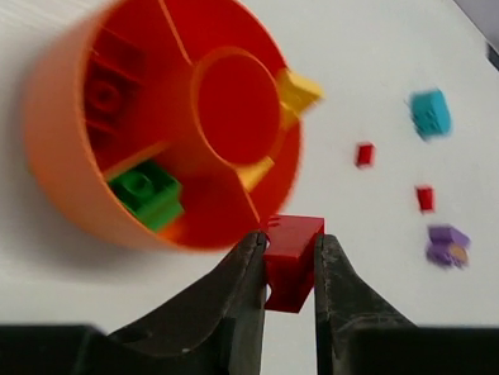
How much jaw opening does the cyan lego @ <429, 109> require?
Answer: 0.051 m
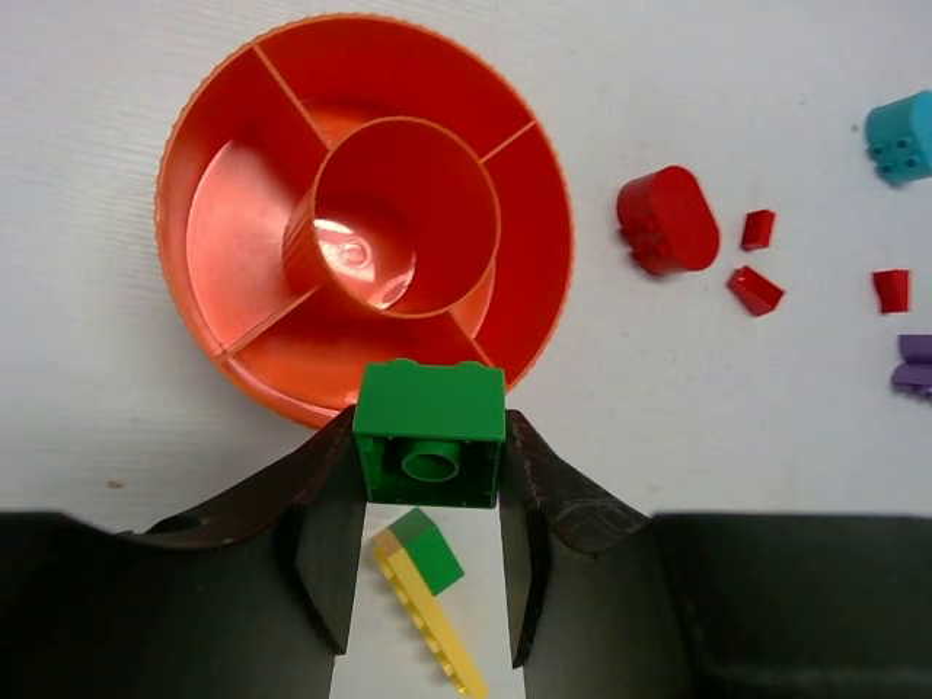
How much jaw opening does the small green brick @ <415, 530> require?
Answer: 0.019 m
